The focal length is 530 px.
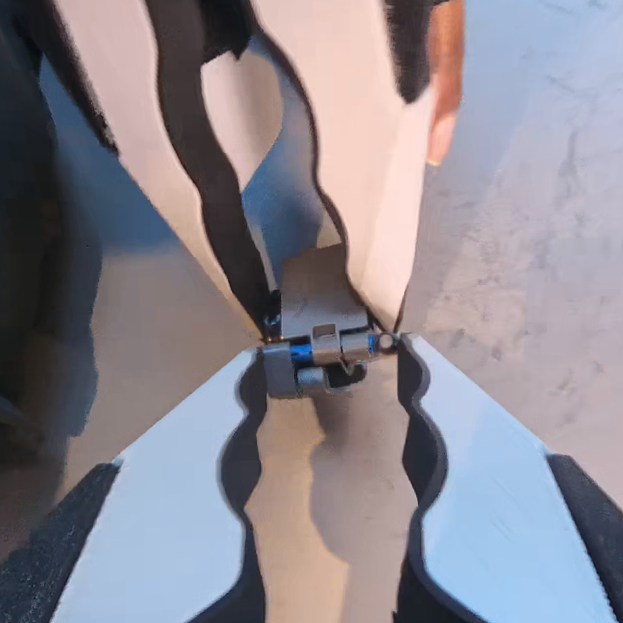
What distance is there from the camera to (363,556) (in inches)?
6.61

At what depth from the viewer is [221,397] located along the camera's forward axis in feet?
0.355

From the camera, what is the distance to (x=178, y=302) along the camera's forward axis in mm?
209

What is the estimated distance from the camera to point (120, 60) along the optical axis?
0.130 m

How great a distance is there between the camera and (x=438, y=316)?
18.0cm

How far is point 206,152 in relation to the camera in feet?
0.471

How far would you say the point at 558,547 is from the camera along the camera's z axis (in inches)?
2.76

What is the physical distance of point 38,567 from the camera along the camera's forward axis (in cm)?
7.0

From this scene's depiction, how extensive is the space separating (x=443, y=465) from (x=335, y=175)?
6.9cm

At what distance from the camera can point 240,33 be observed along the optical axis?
0.519 ft

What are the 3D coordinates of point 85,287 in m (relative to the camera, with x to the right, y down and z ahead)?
(-0.090, -0.007, 0.223)

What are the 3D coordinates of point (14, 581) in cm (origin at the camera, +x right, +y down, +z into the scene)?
(-4.0, 3.7, 6.8)

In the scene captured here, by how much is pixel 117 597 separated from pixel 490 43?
202mm

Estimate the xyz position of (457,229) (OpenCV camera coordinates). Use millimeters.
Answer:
(50, -26, 185)

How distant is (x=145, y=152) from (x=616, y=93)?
0.148 metres
